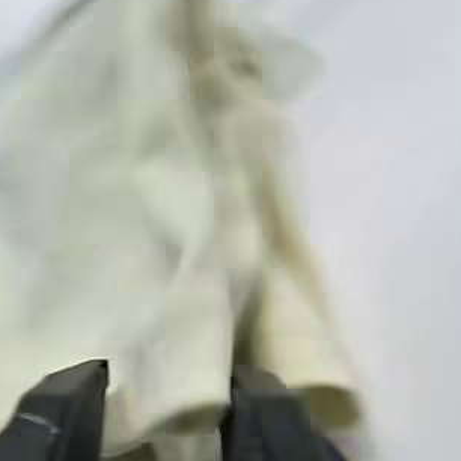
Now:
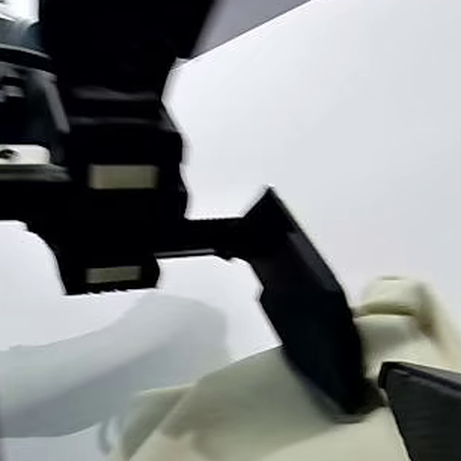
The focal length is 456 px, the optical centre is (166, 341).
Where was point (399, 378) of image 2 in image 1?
on the gripper
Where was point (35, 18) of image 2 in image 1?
out of view
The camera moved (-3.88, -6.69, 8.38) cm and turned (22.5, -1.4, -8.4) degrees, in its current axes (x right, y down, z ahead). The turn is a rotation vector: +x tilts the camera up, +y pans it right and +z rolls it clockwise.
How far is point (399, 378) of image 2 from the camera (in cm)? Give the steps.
In image 1: it moves with the camera, so can't triangulate
Depth ≈ 9.4 cm
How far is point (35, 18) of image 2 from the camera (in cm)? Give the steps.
In image 1: out of view, so can't triangulate
Depth ≈ 14.8 cm
